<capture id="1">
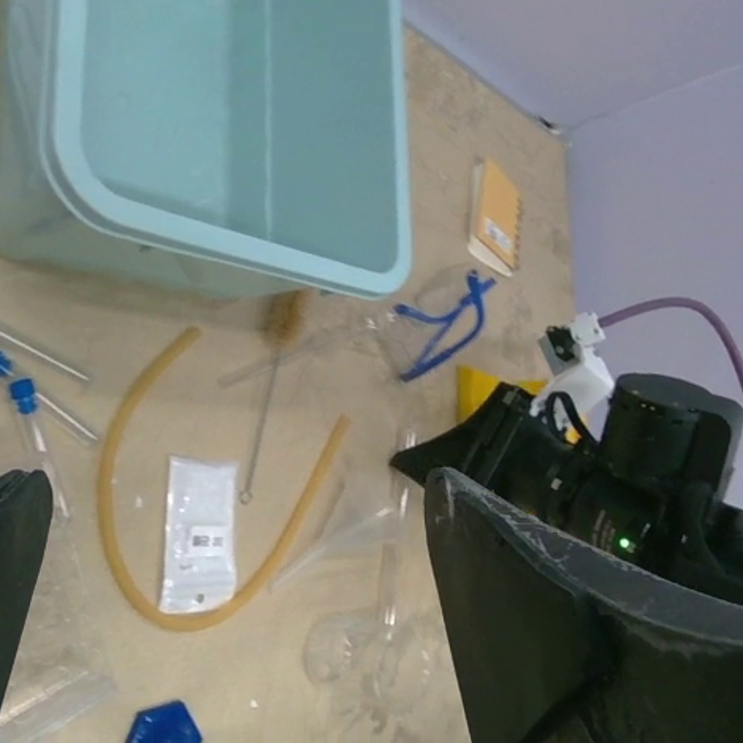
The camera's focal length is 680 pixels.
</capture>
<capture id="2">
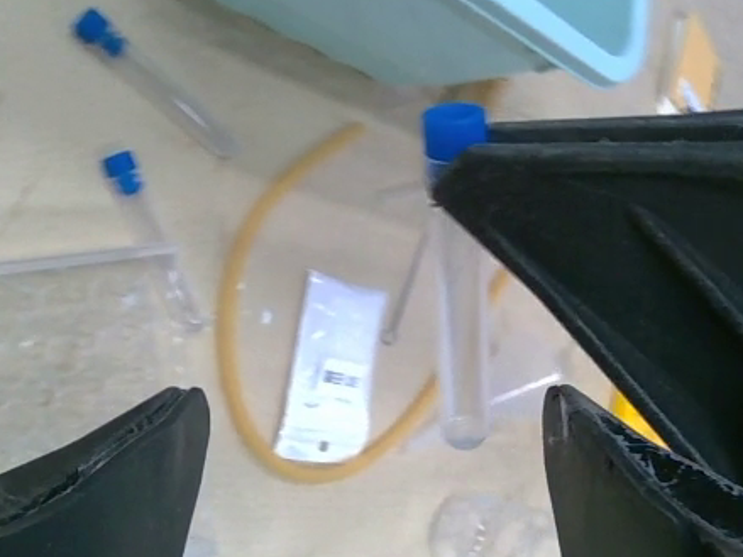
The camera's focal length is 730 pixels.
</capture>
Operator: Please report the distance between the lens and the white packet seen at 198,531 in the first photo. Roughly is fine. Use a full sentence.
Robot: The distance between the lens and the white packet seen at 198,531 in the first photo is 44 centimetres.
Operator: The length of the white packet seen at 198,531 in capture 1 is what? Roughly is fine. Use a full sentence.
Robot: The overall length of the white packet seen at 198,531 in capture 1 works out to 10 centimetres.
